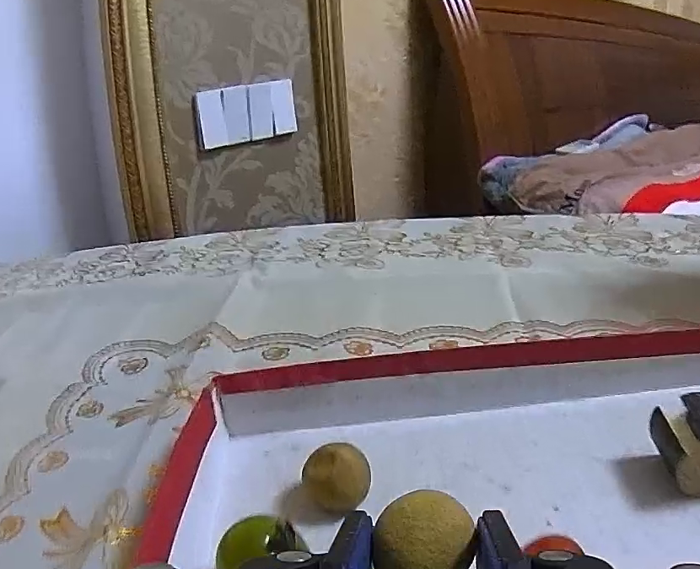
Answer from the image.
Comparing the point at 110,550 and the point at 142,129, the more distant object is the point at 142,129.
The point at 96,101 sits 86.2 cm from the camera.
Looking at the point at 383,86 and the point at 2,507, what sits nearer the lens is the point at 2,507.
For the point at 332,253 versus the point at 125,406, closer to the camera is the point at 125,406.
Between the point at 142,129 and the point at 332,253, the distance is 44.9 cm.
